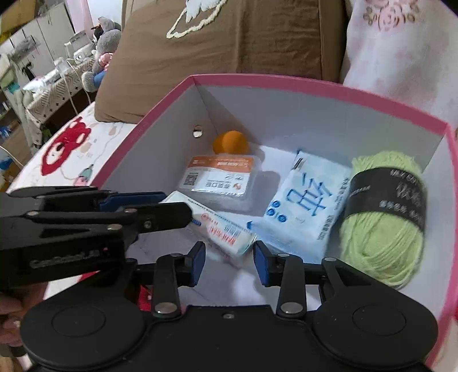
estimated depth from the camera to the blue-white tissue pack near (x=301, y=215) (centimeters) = 18.5
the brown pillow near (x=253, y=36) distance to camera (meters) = 0.186
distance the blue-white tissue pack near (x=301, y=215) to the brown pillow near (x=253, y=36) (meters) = 0.199
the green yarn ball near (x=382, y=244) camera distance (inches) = 4.6
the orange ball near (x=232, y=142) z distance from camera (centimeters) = 24.7
